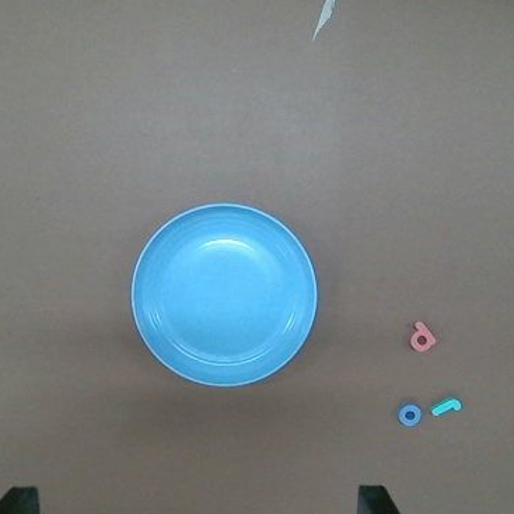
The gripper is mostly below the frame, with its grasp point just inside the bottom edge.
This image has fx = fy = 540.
Operator: tcp to the blue plate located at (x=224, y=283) along the approach axis, how far
A: 29.0 inches
B: 17.3 inches
Robot: B
